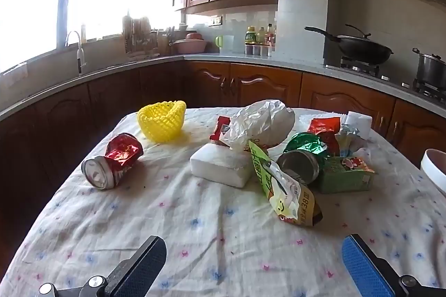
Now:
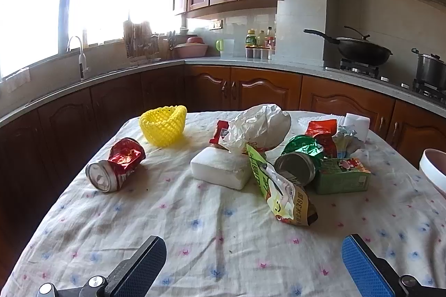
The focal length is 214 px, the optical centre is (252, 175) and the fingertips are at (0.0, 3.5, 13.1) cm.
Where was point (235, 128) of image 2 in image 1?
[237, 124]
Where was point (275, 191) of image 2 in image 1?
[278, 190]
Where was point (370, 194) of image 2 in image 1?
[373, 193]
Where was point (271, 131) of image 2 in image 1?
[274, 128]
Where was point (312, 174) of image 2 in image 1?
[315, 173]
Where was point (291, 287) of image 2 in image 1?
[295, 290]
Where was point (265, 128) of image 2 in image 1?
[269, 124]
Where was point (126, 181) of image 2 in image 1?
[123, 178]
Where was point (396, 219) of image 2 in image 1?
[400, 220]
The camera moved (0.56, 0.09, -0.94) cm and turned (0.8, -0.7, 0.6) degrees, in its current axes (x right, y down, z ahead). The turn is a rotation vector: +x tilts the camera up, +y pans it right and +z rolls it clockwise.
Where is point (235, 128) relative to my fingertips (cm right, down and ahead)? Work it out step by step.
Same point in image 1: (237, 124)
Lens distortion: small
Corrected for the turn = (237, 124) rotated by (-0.8, 0.7, -0.6) degrees = (239, 127)
Disparity in x = 239 - 235 = 4 px, too small to triangulate
Estimated depth ≈ 25.8 cm
Right of the camera = (x - centre x) * depth / focal length = (235 - 252) * 25.8 / 214 = -2.0 cm
Down from the camera = (y - centre y) * depth / focal length = (128 - 175) * 25.8 / 214 = -5.7 cm
Offset = (right, down, depth) - fingertips = (-2.0, -5.7, 25.8) - (0.0, 3.5, 13.1) = (-2.0, -9.2, 12.7) cm
Between the fingers? no
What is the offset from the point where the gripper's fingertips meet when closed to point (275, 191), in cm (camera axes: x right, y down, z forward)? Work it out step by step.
Same point in image 1: (278, 190)
Lens distortion: small
Corrected for the turn = (278, 190) rotated by (-0.8, 0.7, -0.6) degrees = (281, 193)
Disparity in x = 281 - 275 = 6 px, too small to triangulate
Estimated depth ≈ 23.0 cm
Right of the camera = (x - centre x) * depth / focal length = (275 - 252) * 23.0 / 214 = 2.5 cm
Down from the camera = (y - centre y) * depth / focal length = (191 - 175) * 23.0 / 214 = 1.7 cm
Offset = (right, down, depth) - fingertips = (2.5, 1.7, 23.0) - (0.0, 3.5, 13.1) = (2.5, -1.8, 9.9) cm
Between the fingers? no
